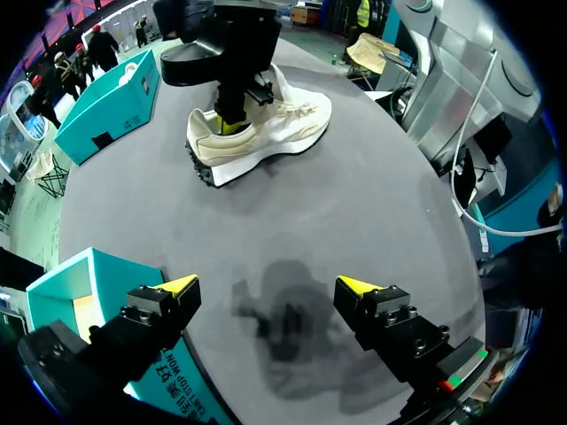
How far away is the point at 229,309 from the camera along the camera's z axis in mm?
223

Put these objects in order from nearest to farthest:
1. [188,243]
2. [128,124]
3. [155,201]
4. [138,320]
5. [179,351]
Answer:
1. [138,320]
2. [179,351]
3. [188,243]
4. [155,201]
5. [128,124]

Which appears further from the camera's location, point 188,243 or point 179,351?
point 188,243

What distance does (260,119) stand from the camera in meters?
0.233

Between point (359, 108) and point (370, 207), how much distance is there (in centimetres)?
29.4

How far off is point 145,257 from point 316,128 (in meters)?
0.362

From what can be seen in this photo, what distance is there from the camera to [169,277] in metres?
0.234

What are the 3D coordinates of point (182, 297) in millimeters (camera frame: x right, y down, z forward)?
(-46, 42, 76)

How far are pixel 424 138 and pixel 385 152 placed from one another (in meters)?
0.459

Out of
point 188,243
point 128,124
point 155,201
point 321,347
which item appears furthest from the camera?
point 128,124

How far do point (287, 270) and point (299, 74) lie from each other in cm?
55.1

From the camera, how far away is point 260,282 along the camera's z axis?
9.41 inches

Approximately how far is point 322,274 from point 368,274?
7.3 cm

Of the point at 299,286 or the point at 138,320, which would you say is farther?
the point at 299,286

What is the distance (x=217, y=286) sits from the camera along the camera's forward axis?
23.4cm

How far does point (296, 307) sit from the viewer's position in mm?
227

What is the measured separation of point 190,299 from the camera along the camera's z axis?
0.280 ft

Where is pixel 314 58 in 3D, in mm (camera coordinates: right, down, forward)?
(145, -595, 537)

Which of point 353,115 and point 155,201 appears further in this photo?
point 353,115

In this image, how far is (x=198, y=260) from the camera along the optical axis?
247 mm

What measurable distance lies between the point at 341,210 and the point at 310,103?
0.189 m

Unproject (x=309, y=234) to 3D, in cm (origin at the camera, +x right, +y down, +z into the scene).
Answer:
(4.7, 3.2, 26.8)

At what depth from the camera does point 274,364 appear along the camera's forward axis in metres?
0.193
